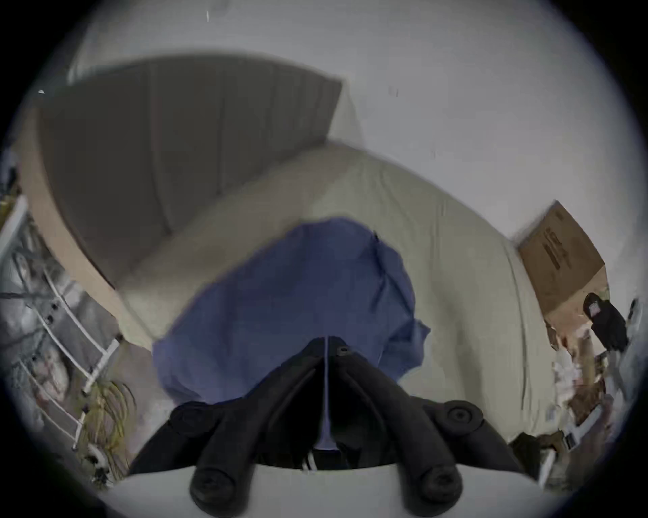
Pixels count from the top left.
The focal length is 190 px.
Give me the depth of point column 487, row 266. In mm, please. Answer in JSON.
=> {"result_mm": 539}
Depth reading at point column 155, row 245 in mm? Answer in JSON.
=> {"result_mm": 264}
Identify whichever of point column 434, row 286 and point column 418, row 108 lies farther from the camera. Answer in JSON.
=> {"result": "point column 418, row 108"}
